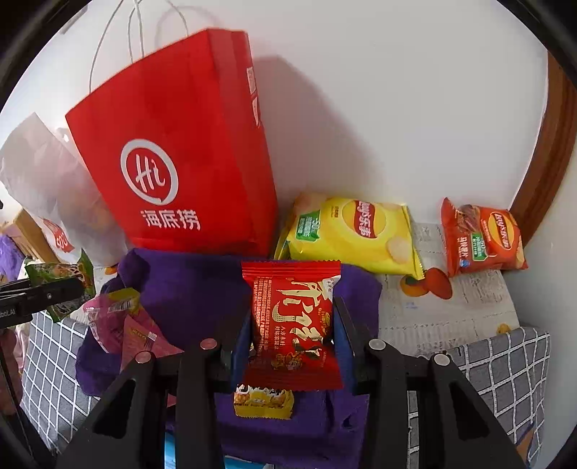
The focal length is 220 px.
The range from the camera to the orange chip bag at (483,238) is 24.2 cm.
From the red paper bag at (180,159) to the small yellow packet at (263,400) it is 21.6 cm.
The depth of the small yellow packet at (263,400) is 14.1 cm.
The orange chip bag at (483,238) and the spot at pixel (332,165) sit about 25.6 cm from each other.
The distance of the yellow chip bag at (350,235) from the red snack packet at (294,325) is about 18.4 cm.
